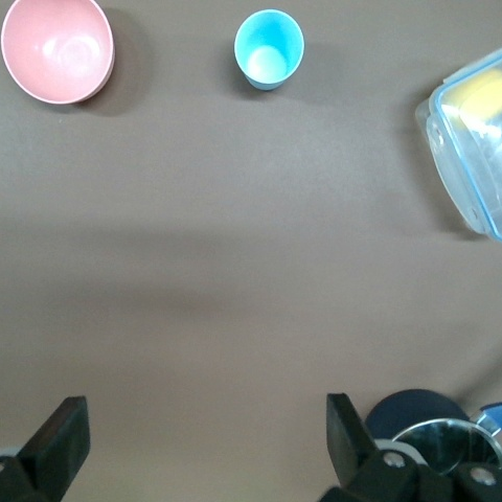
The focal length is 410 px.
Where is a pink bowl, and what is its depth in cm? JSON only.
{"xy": [58, 47], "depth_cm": 52.1}
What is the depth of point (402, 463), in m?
0.101
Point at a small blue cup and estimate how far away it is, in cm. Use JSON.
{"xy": [269, 46], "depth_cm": 51.2}
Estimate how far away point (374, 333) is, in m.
0.574
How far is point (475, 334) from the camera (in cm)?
56.8
